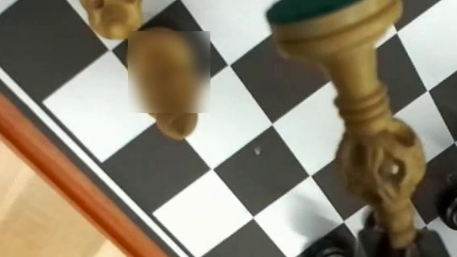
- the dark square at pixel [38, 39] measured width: 4.1 cm.
